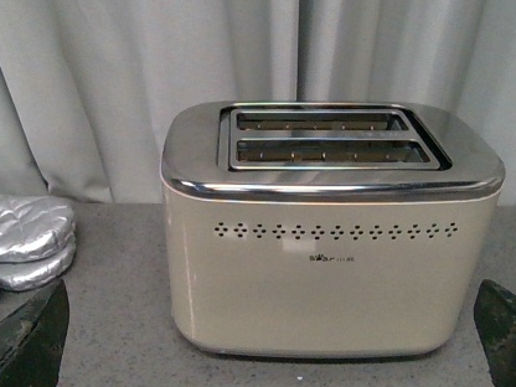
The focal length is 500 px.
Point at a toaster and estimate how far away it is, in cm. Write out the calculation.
Position in the image: (326, 225)
Opposite edges: (166, 229), (486, 229)
Size in the image = 486 - 166 = 320 px
Actual size ≈ 23.1 cm
Depth = focal length · actual size / size in the image = 500 · 23.1 / 320 = 36.1 cm
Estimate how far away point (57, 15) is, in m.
0.536
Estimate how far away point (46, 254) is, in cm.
50.5
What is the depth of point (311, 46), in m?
0.543
